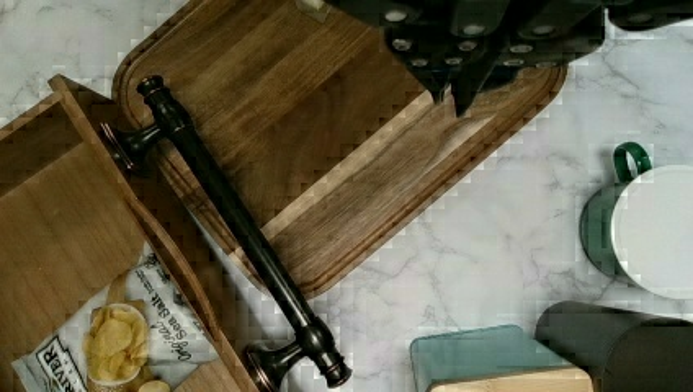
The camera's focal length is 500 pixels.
Q1. Can you tell if the dark wooden tray at (344, 154) is closer to the camera than point (56, 98)? Reply YES or NO.
A1. NO

Q2. Tell me the distance from the viewpoint to the drawer at (62, 227). In cm, please.
A2. 48.1cm

Q3. I want to know how far the marble bench at (491, 245) is from point (651, 69). In cm, please.
A3. 24.0cm

Q4. distance camera the marble bench at (491, 245)
In cm, please.
A4. 50.2cm

Q5. Need depth of point (326, 240) from the camera. In cm, please.
A5. 49.3cm

Q6. the depth at point (479, 280)? In cm, please.
A6. 50.0cm

Q7. distance camera point (491, 332)
In cm, please.
A7. 47.6cm

